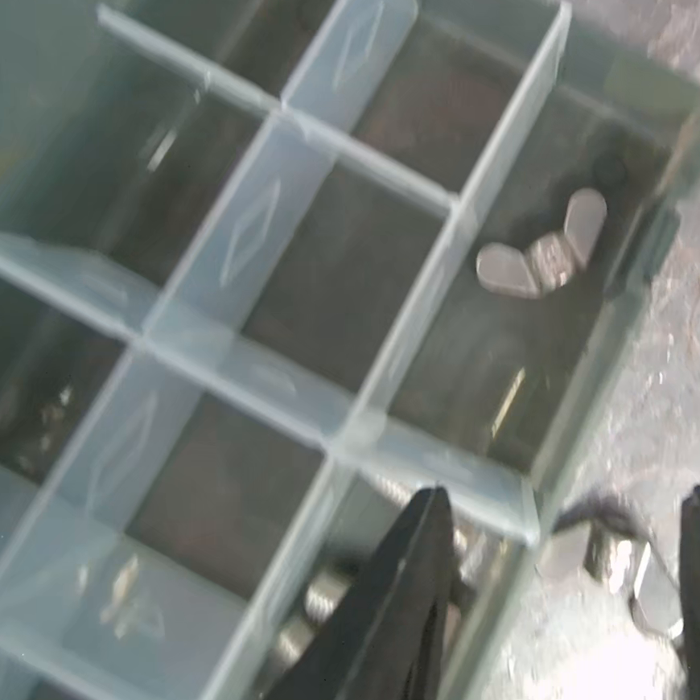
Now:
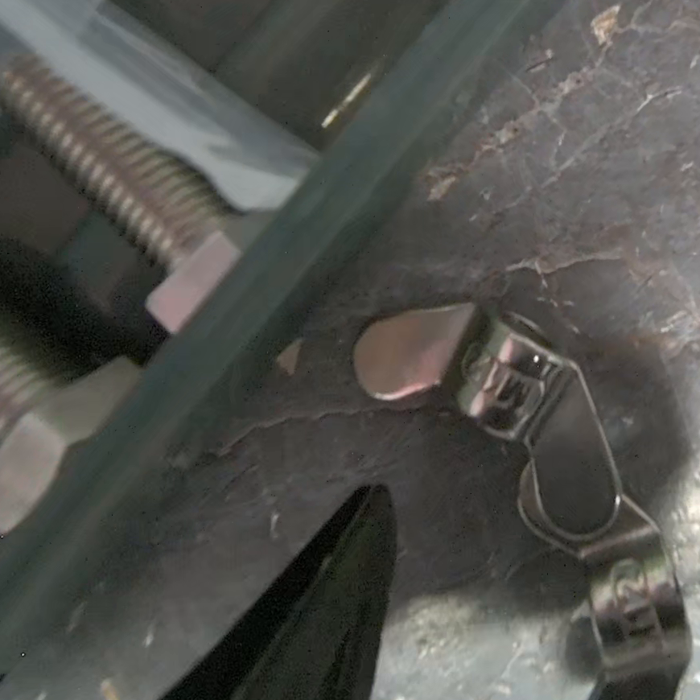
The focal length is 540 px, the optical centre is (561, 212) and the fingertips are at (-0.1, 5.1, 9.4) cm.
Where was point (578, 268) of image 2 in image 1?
[635, 483]
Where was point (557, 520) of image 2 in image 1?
[657, 625]
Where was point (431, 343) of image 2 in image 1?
[576, 550]
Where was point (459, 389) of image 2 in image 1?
[593, 570]
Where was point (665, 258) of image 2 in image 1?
[679, 465]
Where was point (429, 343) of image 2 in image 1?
[575, 550]
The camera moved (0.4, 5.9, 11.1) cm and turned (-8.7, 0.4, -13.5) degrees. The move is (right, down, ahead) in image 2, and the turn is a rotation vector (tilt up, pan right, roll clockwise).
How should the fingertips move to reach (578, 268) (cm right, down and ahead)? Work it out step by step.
In image 1: (635, 483)
Lens distortion: small, but non-square pixels can throw off triangulation
Estimated depth ≈ 11.1 cm
Right of the camera = (x − centre x) × depth ÷ focal length = (578 − 561) × 11.1 ÷ 540 = 0.3 cm
Down from the camera = (y − centre y) × depth ÷ focal length = (268 − 212) × 11.1 ÷ 540 = 1.2 cm
From the fingertips = (right, down, depth) − fingertips = (0.3, 1.2, 11.1) − (-0.1, 5.1, 9.4) = (0.4, -3.9, 1.7) cm
Between the fingers? no
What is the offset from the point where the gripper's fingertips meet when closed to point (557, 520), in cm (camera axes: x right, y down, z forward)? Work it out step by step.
In image 1: (657, 625)
Lens distortion: small
Without the rotation = (657, 625) rotated by (8.7, -0.4, 13.5) degrees = (564, 517)
Parallax in x = 564 − 557 = 7 px, too small to triangulate
Estimated depth ≈ 9.4 cm
Right of the camera ≈ -0.1 cm
Down from the camera ≈ 5.0 cm
From the fingertips = (right, down, depth) − fingertips = (-0.1, 5.0, 9.4) − (-0.1, 5.1, 9.4) = (0.0, -0.1, 0.0) cm
Between the fingers? yes
